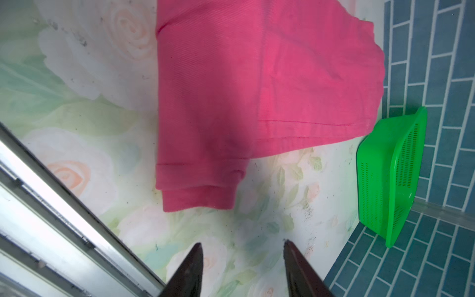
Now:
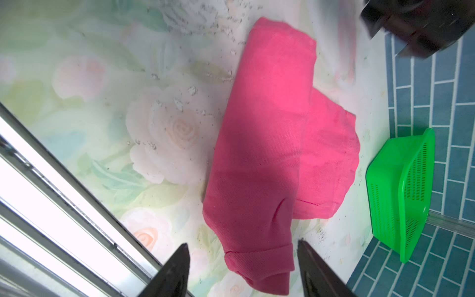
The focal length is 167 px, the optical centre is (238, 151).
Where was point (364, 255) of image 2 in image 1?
[349, 242]
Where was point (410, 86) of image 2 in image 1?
[406, 62]
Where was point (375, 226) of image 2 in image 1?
[361, 211]
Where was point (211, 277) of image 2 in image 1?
[172, 244]
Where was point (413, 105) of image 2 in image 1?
[407, 83]
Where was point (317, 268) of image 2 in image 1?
on the gripper
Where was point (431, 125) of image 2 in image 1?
[424, 105]
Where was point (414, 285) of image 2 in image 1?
[397, 270]
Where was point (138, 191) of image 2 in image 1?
[56, 103]
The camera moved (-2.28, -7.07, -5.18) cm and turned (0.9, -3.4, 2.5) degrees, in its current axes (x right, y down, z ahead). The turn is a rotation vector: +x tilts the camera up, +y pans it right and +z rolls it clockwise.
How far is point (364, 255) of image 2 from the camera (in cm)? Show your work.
In image 1: (349, 242)
Lens distortion: small, but non-square pixels can throw off triangulation
Estimated depth: about 65.3 cm
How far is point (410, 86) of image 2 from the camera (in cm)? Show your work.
In image 1: (406, 62)
Lens distortion: small, but non-square pixels can throw off triangulation
Estimated depth: about 50.6 cm
